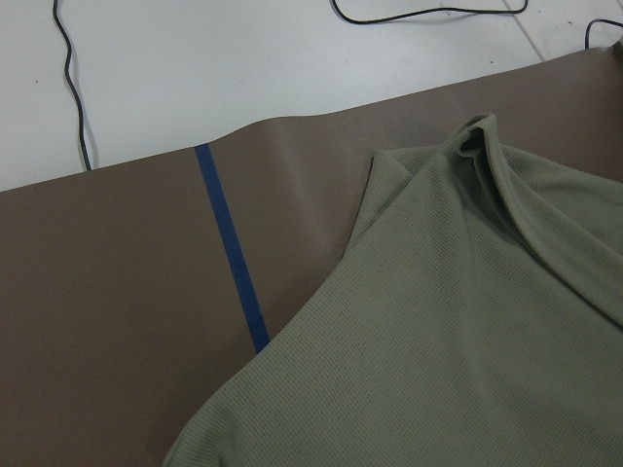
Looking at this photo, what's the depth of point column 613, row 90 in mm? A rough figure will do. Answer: The camera is 379 mm from point column 613, row 90.
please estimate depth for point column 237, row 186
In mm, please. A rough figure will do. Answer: Around 317 mm.
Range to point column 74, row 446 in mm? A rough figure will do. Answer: Around 250 mm.
